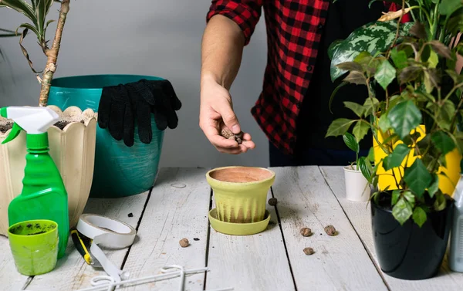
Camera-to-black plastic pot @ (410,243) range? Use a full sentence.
The distance from the camera to the black plastic pot @ (410,243) is 4.3 feet.
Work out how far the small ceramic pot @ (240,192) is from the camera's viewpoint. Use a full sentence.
The distance from the camera to the small ceramic pot @ (240,192) comes out to 4.9 feet.
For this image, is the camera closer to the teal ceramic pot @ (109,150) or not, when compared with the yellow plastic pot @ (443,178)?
no
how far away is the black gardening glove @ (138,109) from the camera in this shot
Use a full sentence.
The distance from the camera to the black gardening glove @ (138,109) comes out to 5.7 feet.
